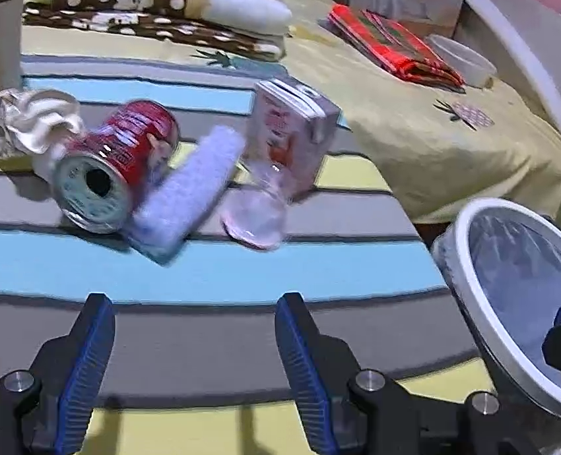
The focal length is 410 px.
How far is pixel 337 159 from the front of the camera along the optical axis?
1.166 ft

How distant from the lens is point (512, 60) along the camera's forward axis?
1070mm

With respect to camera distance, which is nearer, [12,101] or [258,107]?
[12,101]

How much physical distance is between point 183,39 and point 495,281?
628 millimetres

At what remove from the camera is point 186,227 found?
0.224 meters

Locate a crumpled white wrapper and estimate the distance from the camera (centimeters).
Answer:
(28, 128), 19.5 centimeters

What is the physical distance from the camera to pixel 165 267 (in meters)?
0.217

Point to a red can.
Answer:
(114, 164)

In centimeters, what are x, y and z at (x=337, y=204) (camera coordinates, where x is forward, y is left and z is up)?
(30.7, -4.4, 1.7)

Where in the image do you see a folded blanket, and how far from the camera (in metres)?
(157, 6), 0.632 metres

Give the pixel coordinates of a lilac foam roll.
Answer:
(187,190)

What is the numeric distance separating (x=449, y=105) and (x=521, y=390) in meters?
0.731

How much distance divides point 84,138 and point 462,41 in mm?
1470

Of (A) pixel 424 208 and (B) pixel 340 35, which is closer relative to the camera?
(A) pixel 424 208

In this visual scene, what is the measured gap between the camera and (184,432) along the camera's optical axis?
15.7cm

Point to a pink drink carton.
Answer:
(292, 131)

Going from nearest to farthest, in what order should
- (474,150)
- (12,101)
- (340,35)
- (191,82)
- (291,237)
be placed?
1. (12,101)
2. (291,237)
3. (191,82)
4. (474,150)
5. (340,35)

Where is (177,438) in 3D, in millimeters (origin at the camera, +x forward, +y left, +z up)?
(153, 40, -92)

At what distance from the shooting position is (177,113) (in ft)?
1.107

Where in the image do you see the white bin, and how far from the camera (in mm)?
(527, 303), 412 mm

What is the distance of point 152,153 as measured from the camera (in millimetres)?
216

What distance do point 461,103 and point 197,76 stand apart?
0.724 metres

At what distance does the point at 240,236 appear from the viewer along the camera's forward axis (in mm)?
249
